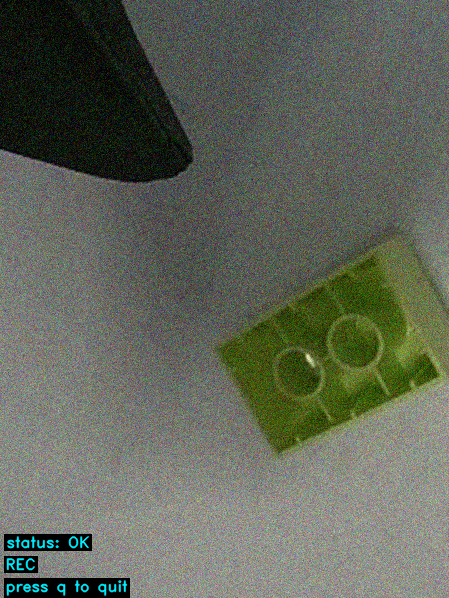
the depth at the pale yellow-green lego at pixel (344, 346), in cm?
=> 18.3 centimeters
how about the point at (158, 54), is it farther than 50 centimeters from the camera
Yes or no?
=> No
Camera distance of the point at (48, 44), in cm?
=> 10.6 centimeters
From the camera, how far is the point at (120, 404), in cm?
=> 24.2 centimeters
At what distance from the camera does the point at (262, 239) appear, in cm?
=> 20.9 centimeters
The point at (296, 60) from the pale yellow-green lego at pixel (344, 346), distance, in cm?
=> 6.6 centimeters
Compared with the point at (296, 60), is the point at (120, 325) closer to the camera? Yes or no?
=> No
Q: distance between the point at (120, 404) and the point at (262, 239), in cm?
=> 7.0 centimeters
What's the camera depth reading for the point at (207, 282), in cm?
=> 21.9 centimeters
